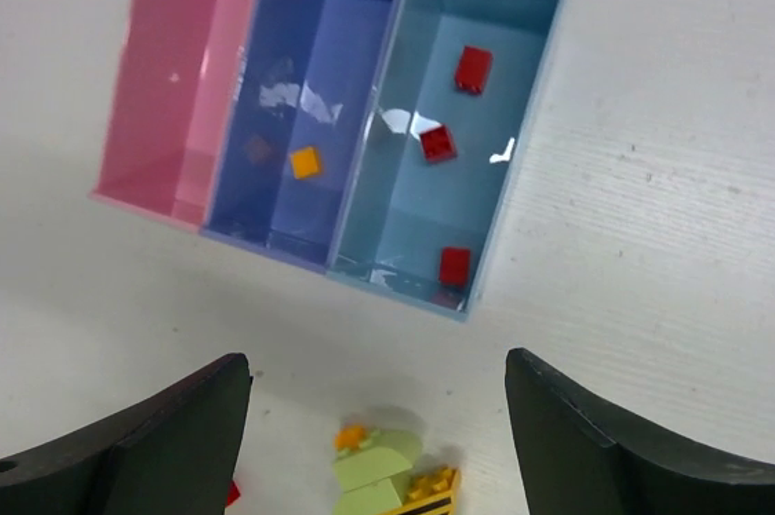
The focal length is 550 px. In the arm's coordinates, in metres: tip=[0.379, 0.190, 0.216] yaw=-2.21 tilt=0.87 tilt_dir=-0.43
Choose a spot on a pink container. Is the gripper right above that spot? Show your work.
Pink container: pixel (192, 2)
Going straight down, the gripper lands at: (444, 324)
Offset right in the picture ≈ -0.160 m
Offset up in the picture ≈ 0.193 m
Picture right, in the arm's axes = (cos(yaw), sin(yaw)) = (cos(-2.21), sin(-2.21)) = (-0.597, -0.803)
Picture up, in the arm's axes = (-sin(yaw), cos(yaw)) = (0.803, -0.597)
Move = offset right × picture right + offset up × picture up = -0.160 × (-0.597, -0.803) + 0.193 × (0.803, -0.597) = (0.250, 0.013) m
Target = tip + move = (0.379, 0.190) + (0.250, 0.013) = (0.629, 0.203) m
Distance to move = √(0.250² + 0.013²) = 0.250 m
Lined up (within 0.02 m)? 0.250 ≥ 0.02, so no
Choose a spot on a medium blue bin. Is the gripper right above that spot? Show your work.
Medium blue bin: pixel (413, 208)
Going straight down, the gripper lands at: (444, 324)
Offset right in the picture ≈ -0.030 m
Offset up in the picture ≈ 0.065 m
Picture right, in the arm's axes = (cos(yaw), sin(yaw)) = (cos(-2.21), sin(-2.21)) = (-0.597, -0.803)
Picture up, in the arm's axes = (-sin(yaw), cos(yaw)) = (0.803, -0.597)
Move = offset right × picture right + offset up × picture up = -0.030 × (-0.597, -0.803) + 0.065 × (0.803, -0.597) = (0.070, -0.015) m
Target = tip + move = (0.379, 0.190) + (0.070, -0.015) = (0.449, 0.175) m
Distance to move = √(0.070² + (-0.015)²) = 0.072 m
Lined up (within 0.02 m)? 0.072 ≥ 0.02, so no
